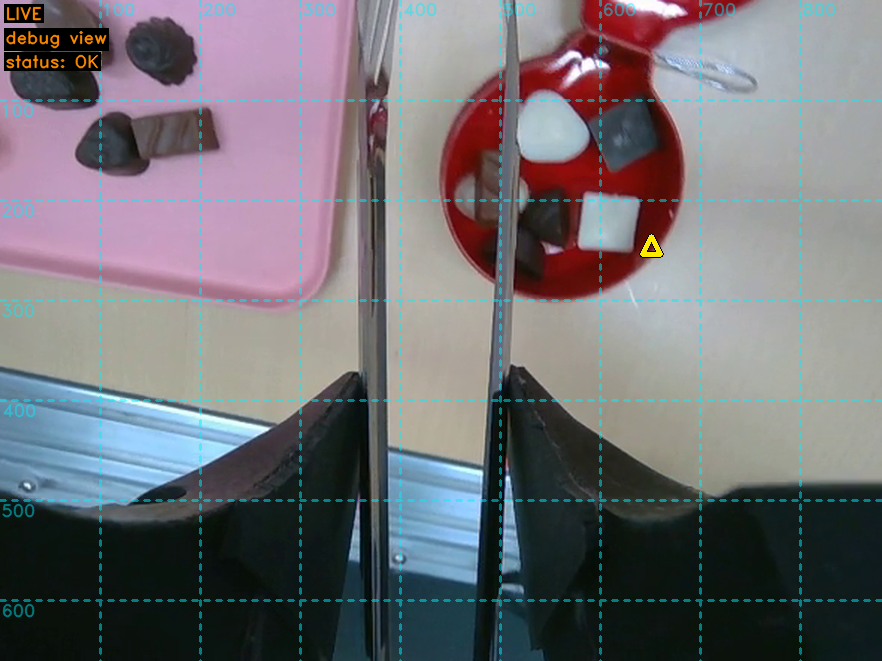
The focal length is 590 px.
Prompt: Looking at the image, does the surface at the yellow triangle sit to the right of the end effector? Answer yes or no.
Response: yes

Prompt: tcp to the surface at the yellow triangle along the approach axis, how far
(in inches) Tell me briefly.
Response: Around 4.6 inches forward.

